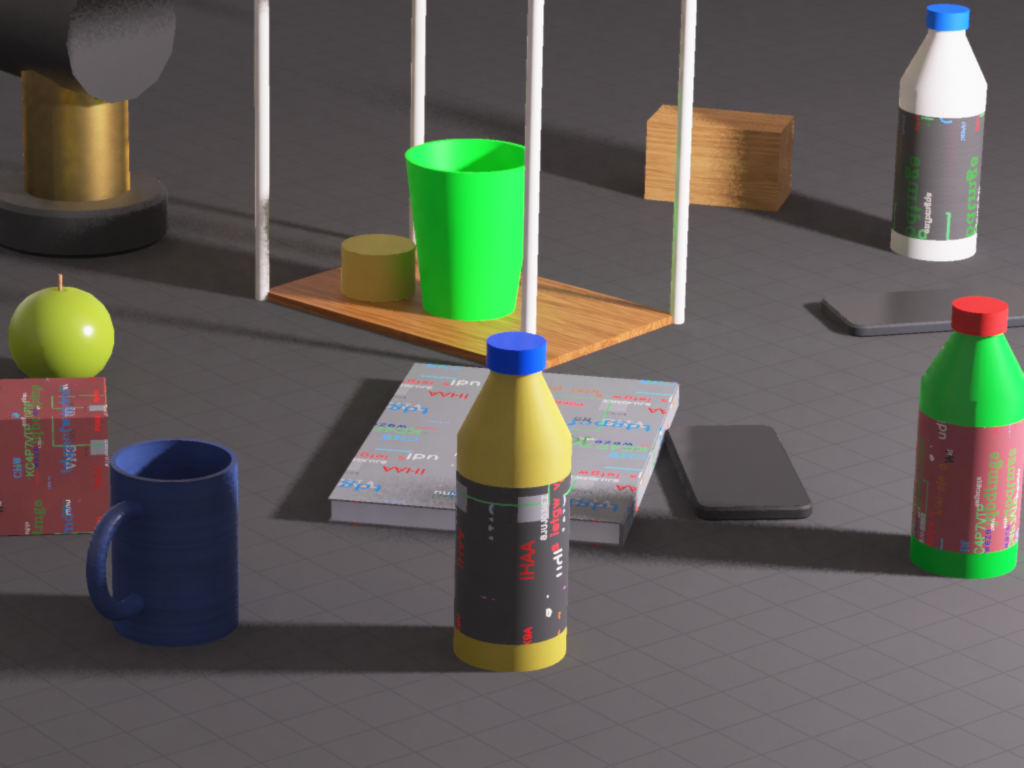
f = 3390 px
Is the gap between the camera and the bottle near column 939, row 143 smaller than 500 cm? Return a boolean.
True

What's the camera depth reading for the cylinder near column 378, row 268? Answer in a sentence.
Looking through the camera, the cylinder near column 378, row 268 is about 228 cm away.

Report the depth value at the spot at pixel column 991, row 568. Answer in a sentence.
By my estimate, the spot at pixel column 991, row 568 is 185 cm from the camera.

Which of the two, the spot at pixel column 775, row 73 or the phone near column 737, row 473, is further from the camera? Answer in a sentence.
Ranking the spot at pixel column 775, row 73 and the phone near column 737, row 473 by depth, the farther comes out as the spot at pixel column 775, row 73.

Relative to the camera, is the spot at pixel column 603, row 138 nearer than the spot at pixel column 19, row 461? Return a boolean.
False

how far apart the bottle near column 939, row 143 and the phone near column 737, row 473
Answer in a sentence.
The phone near column 737, row 473 lies at a distance from the bottle near column 939, row 143 of about 50 cm.

